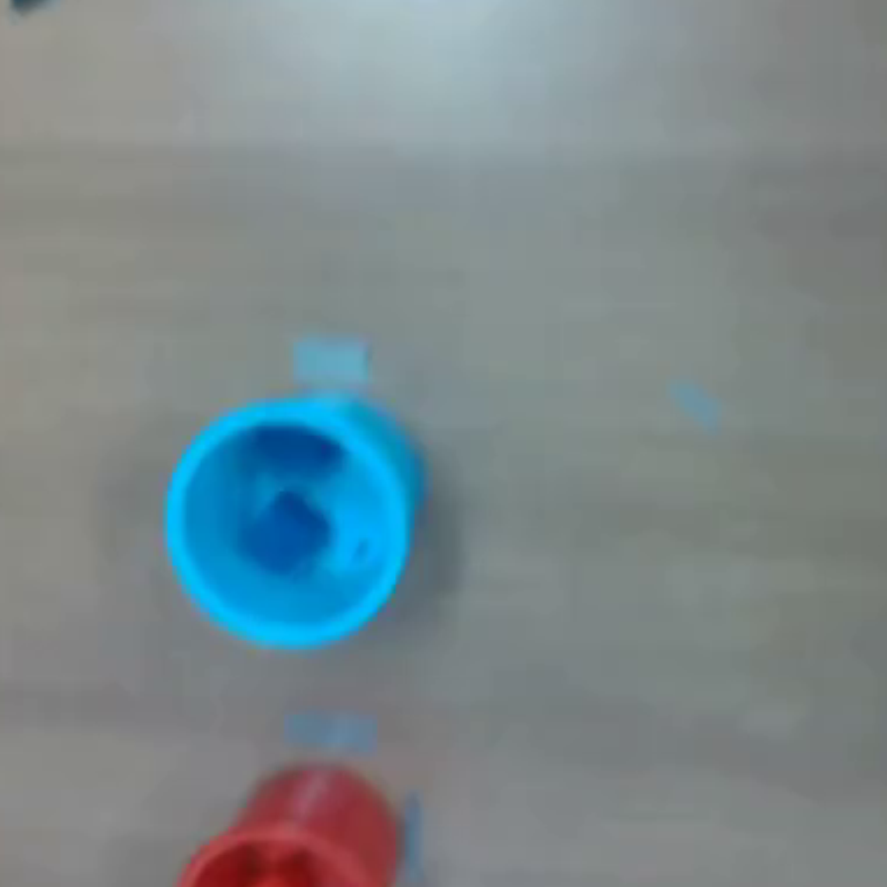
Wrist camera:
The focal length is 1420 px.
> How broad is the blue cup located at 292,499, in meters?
approximately 0.100 meters
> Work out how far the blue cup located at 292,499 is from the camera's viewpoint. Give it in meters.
approximately 0.632 meters
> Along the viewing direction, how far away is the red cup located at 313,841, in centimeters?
approximately 61.0 centimeters
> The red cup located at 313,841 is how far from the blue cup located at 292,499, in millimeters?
approximately 147 millimeters
